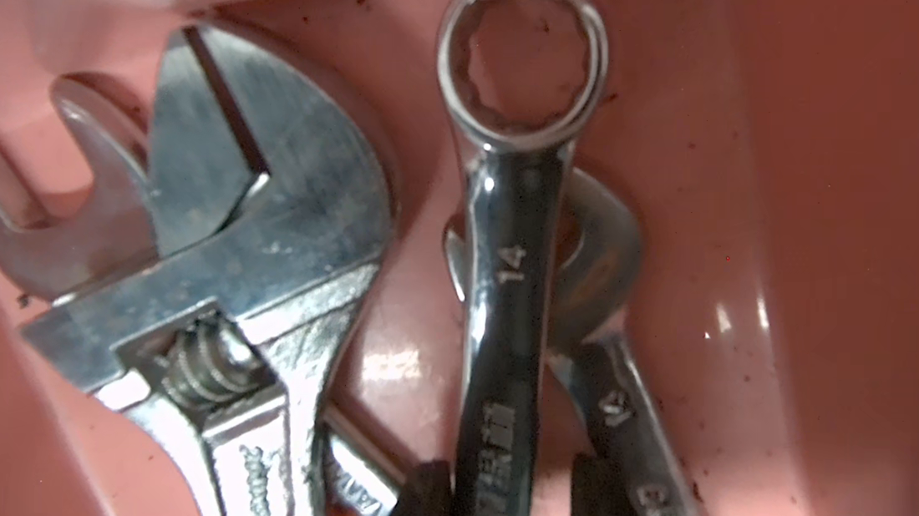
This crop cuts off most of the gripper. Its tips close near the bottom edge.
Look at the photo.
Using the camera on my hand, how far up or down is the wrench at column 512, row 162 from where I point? Up 0.055 m
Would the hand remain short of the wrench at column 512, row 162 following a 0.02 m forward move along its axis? No
